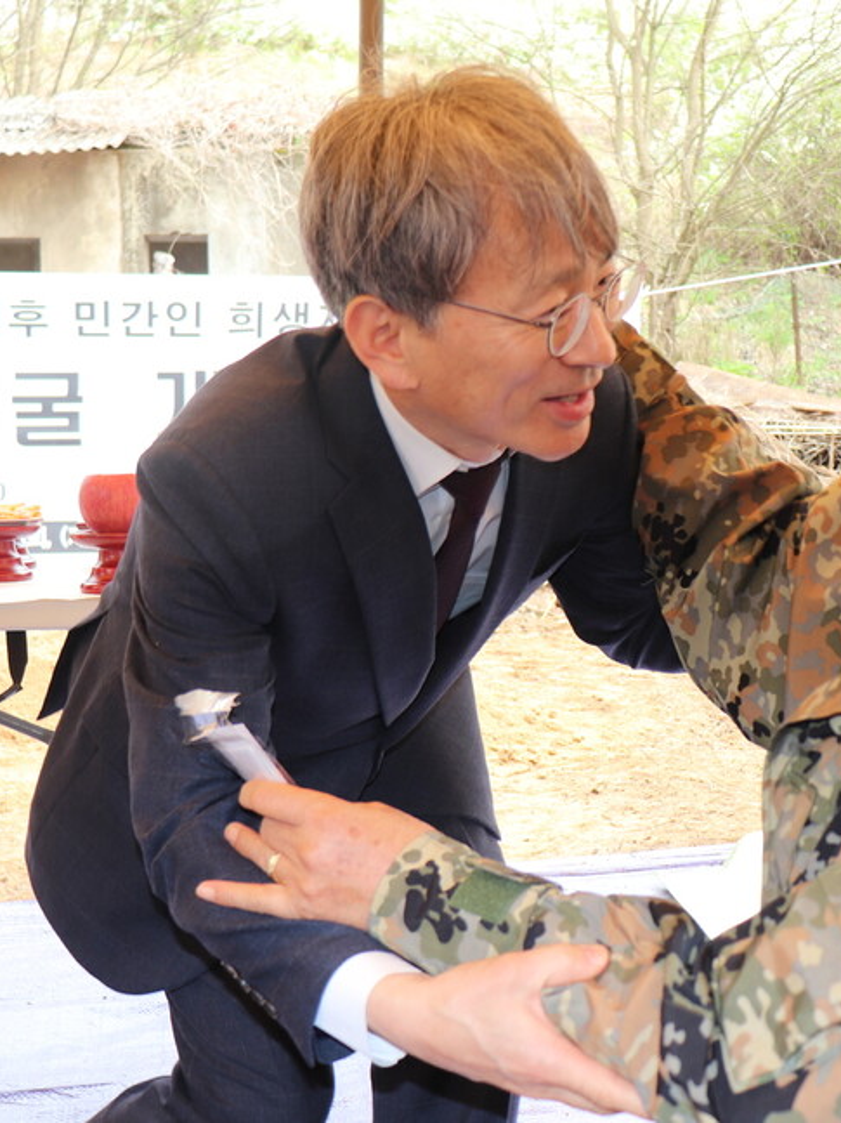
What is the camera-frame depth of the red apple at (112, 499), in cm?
288.1
